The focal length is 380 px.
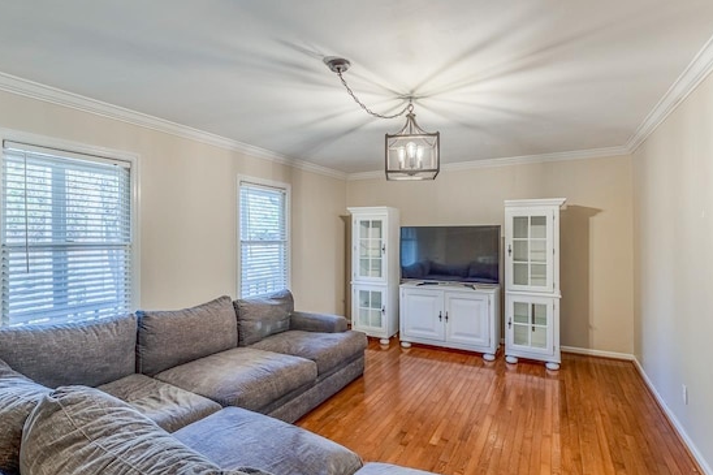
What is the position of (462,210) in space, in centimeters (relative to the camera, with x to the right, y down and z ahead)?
(144, -38, 522)

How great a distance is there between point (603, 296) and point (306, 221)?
3727 mm

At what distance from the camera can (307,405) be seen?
9.80 ft

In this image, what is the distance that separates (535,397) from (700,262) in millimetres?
1716

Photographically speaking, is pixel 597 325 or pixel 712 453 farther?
pixel 597 325

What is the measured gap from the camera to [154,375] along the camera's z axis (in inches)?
103

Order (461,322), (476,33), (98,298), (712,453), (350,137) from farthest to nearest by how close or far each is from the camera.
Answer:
(461,322) → (350,137) → (98,298) → (712,453) → (476,33)

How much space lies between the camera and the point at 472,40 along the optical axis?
6.53ft

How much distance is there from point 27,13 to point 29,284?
1.74 meters

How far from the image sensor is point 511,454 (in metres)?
2.54

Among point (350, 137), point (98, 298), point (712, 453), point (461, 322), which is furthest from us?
point (461, 322)

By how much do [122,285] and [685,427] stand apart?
170 inches

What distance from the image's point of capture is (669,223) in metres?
3.00

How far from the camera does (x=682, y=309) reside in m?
2.73

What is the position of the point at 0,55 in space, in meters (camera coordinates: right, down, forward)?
(-2.04, -1.04, 2.08)

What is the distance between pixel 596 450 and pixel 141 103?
4.11 m

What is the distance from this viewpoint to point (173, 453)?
98cm

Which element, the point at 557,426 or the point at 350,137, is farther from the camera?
the point at 350,137

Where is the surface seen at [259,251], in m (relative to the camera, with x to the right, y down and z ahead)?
(-1.16, 0.17, 4.44)

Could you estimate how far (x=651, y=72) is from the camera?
2.42 meters

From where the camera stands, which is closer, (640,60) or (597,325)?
(640,60)

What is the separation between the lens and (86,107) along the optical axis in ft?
9.08

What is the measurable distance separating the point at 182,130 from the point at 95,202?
102 cm
